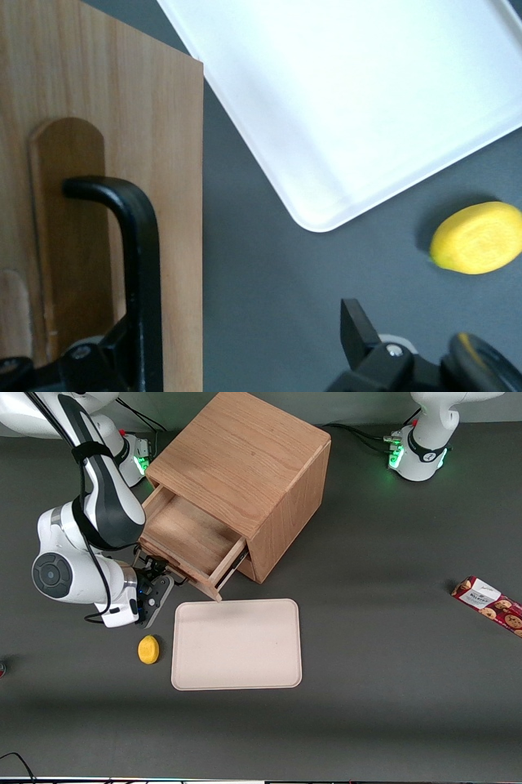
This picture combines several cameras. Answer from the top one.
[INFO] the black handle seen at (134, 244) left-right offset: 0.04 meters left
